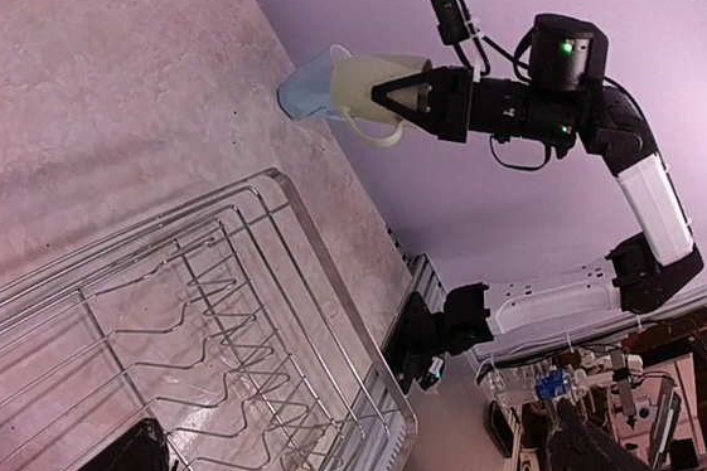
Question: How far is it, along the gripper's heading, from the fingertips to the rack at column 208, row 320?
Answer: 0.262 meters from the fingertips.

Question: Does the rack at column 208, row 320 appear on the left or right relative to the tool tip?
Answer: Looks like left.

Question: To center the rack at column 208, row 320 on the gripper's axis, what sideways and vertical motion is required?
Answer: Move the gripper 0.137 meters left and 0.174 meters down.

